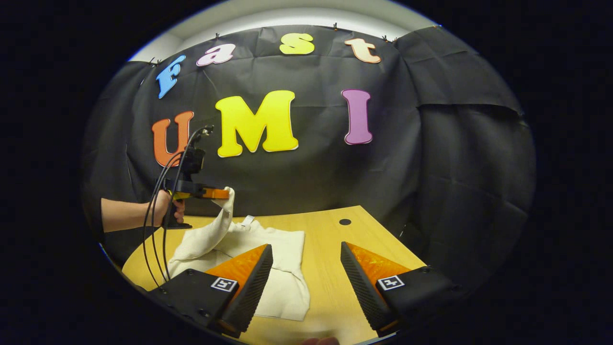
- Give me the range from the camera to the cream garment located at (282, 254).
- Close to 16.6 inches.
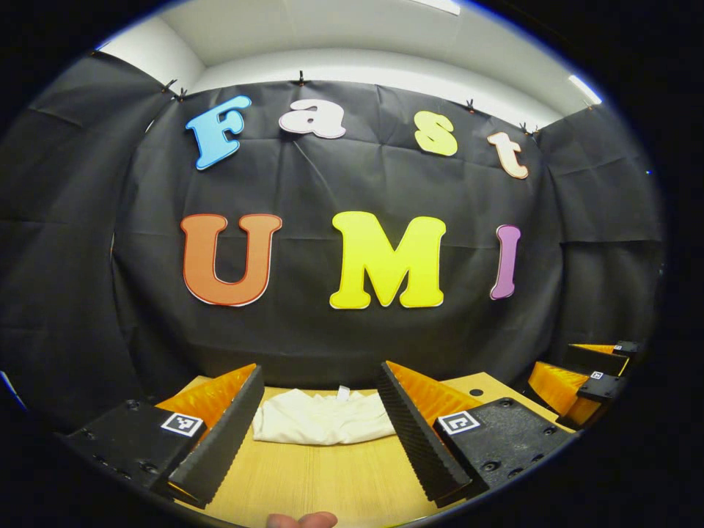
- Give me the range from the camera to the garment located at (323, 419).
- Close to 14.4 inches.
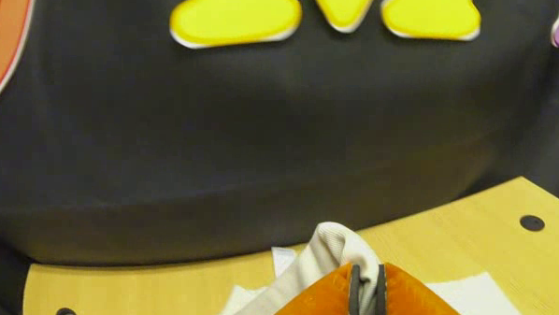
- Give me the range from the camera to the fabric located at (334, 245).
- Close to 6.4 inches.
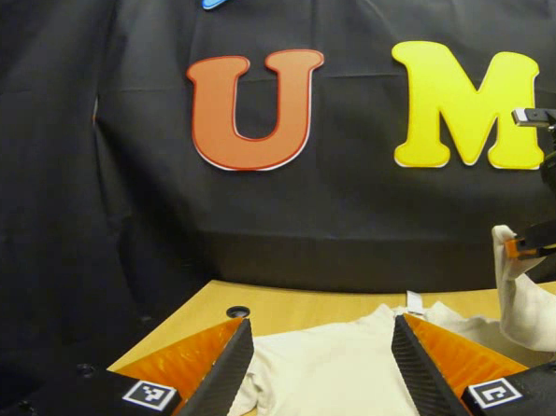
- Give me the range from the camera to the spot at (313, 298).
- Close to 25.5 inches.
